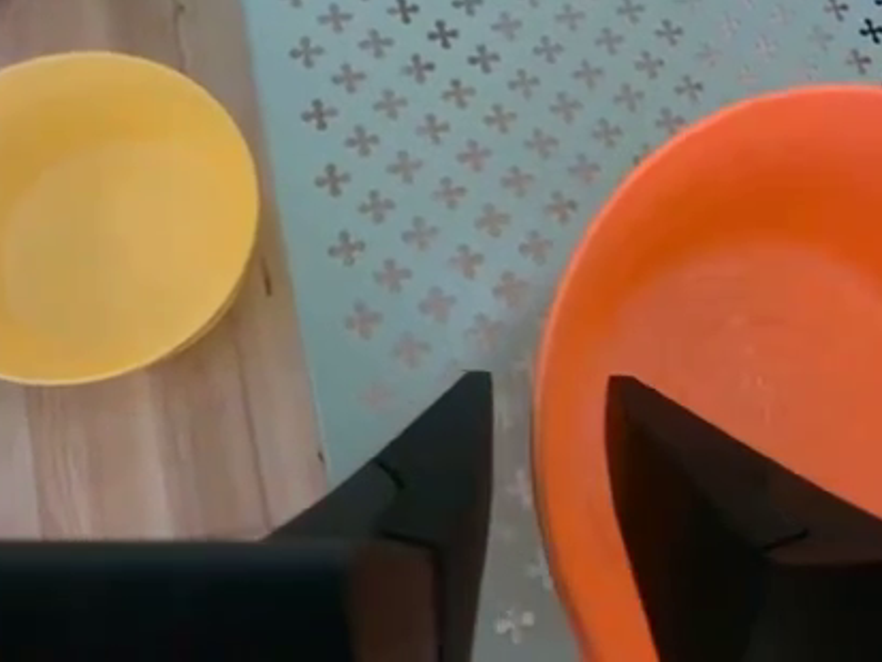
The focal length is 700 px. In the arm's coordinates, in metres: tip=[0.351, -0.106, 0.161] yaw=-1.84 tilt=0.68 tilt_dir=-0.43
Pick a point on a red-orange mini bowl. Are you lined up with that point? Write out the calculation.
Red-orange mini bowl: at (823, 364)
Going straight down, the gripper lands at: (510, 430)
Error right in the picture ≈ 0.063 m
Error up in the picture ≈ 0.013 m
Picture right, in the arm's axes = (cos(yaw), sin(yaw)) = (cos(-1.84), sin(-1.84)) = (-0.266, -0.964)
Picture up, in the arm's axes = (-sin(yaw), cos(yaw)) = (0.964, -0.266)
Move = error right · picture right + error up · picture up = 0.063 · (-0.266, -0.964) + 0.013 · (0.964, -0.266) = (-0.004, -0.064) m
Target = tip + move = (0.351, -0.106) + (-0.004, -0.064) = (0.347, -0.170) m
Length of the move = √((-0.004)² + (-0.064)²) = 0.064 m
Lined up (within 0.02 m)? 0.064 ≥ 0.02, so no
